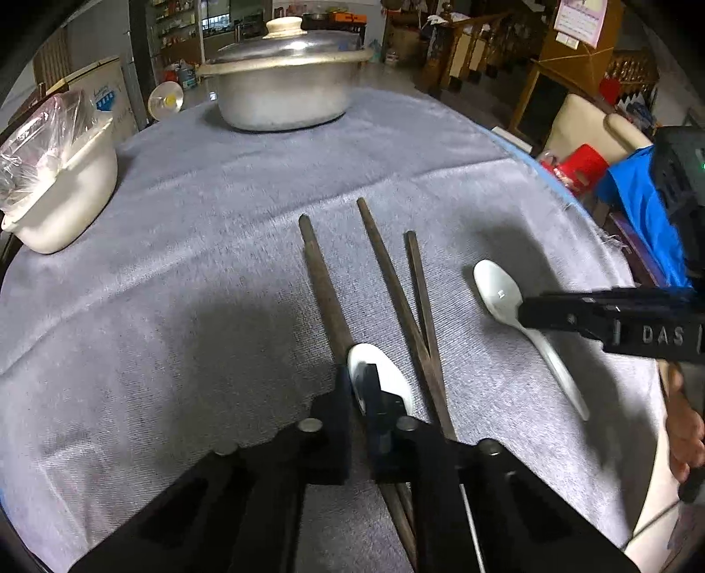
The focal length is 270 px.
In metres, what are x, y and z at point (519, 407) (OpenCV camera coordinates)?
(0.101, 0.064, 0.132)

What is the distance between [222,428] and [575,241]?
0.362 m

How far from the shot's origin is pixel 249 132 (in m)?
0.257

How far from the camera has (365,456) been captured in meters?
0.116

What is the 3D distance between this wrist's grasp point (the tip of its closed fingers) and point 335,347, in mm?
18

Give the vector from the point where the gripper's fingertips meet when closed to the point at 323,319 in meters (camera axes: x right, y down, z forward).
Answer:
(-0.016, -0.025, 0.020)

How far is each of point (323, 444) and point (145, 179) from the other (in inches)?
12.27

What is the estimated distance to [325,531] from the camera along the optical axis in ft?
0.310

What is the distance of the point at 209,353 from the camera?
133mm

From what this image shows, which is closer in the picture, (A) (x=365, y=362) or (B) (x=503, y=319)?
(A) (x=365, y=362)

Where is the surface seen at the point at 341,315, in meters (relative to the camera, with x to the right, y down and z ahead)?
(-0.006, 0.008, 0.152)

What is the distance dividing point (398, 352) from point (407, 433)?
6.7 cm

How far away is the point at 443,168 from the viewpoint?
9.63 inches

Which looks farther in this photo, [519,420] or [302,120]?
[302,120]

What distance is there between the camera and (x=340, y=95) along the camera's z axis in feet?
0.836

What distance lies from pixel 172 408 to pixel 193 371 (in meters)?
0.025

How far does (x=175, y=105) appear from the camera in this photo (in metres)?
1.377

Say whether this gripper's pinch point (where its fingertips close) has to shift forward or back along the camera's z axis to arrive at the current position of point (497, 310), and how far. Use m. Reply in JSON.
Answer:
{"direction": "forward", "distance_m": 0.031}

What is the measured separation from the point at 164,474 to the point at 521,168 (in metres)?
0.469

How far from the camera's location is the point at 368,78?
2.296m

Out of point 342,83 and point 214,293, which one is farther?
point 342,83

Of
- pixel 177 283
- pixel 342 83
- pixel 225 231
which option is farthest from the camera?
pixel 342 83

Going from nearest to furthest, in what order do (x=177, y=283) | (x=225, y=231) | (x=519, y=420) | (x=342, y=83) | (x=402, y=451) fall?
(x=402, y=451) < (x=519, y=420) < (x=177, y=283) < (x=225, y=231) < (x=342, y=83)

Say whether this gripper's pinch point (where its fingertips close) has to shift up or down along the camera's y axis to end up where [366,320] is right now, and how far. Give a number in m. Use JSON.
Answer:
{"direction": "up", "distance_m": 0.025}

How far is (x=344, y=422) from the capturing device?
0.089m

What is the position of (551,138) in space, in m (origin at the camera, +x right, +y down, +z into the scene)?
(1.231, -1.015, 1.093)

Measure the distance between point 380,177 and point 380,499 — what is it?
0.777ft
